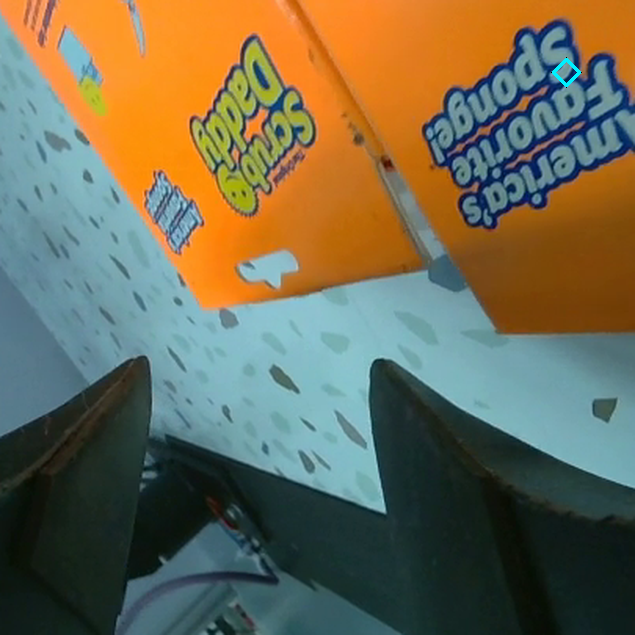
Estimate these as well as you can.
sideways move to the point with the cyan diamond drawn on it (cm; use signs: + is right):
+3.3
